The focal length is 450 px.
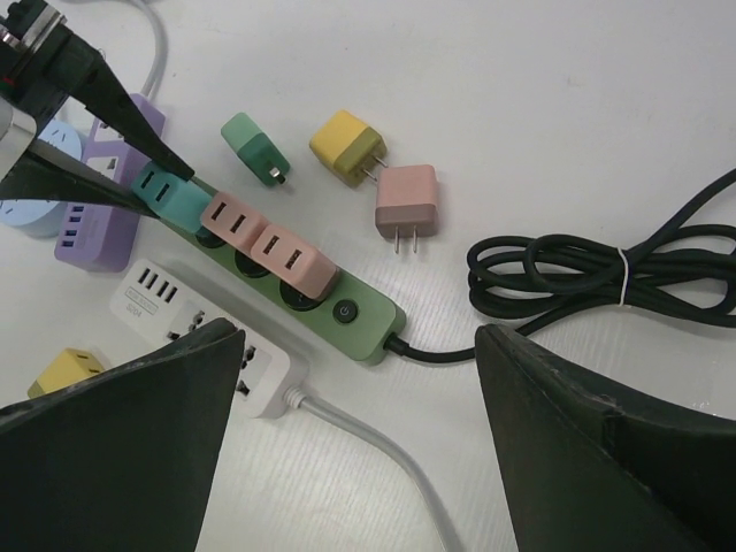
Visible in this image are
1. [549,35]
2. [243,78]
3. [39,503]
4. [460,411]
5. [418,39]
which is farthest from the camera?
[243,78]

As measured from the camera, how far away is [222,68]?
422 mm

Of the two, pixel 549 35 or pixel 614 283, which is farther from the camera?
pixel 549 35

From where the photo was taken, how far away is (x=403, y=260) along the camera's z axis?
322mm

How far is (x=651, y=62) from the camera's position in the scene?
0.317m

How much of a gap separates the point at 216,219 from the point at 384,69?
0.197 meters

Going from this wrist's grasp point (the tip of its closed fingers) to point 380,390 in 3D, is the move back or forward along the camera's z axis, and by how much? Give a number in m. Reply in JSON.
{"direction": "forward", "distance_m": 0.151}

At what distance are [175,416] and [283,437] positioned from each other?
22.5 centimetres

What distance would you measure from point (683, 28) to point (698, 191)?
0.417 feet

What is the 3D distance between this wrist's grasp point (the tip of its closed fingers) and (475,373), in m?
0.163

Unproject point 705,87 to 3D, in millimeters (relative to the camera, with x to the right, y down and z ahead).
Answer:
(230, -125, 302)

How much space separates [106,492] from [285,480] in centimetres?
24.8

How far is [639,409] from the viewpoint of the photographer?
74 mm

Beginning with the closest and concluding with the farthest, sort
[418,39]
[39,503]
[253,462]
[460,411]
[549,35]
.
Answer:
[39,503]
[460,411]
[253,462]
[549,35]
[418,39]

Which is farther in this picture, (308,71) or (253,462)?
(308,71)

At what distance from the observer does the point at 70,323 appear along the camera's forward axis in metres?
0.383

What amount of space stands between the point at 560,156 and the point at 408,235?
11.9cm

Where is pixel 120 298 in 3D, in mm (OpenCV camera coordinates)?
(-185, 20, 339)

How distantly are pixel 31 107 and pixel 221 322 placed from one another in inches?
6.01

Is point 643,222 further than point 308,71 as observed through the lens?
No

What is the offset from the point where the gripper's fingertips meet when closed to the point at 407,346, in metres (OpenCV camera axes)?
(0.030, 0.029, 0.139)

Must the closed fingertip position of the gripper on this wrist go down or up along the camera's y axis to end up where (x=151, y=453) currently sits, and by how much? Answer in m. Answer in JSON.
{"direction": "down", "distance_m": 0.017}

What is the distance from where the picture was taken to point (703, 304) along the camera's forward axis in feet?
0.867

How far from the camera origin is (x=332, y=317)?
0.293 meters

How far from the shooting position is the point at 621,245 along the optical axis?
0.287 meters

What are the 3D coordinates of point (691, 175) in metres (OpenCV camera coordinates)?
(0.211, -0.063, 0.289)

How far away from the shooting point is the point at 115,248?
1.220ft
